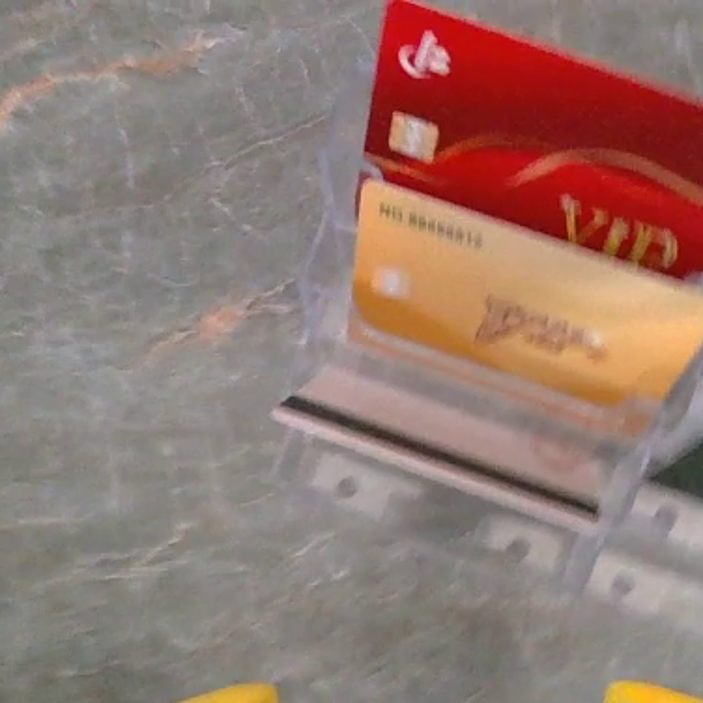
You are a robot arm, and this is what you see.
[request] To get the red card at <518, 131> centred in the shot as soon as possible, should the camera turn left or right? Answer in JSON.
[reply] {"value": "right"}
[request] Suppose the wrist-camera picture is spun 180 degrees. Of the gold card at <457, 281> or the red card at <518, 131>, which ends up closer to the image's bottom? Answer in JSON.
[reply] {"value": "the red card"}
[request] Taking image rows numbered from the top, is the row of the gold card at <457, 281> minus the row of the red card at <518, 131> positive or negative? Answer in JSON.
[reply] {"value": "positive"}
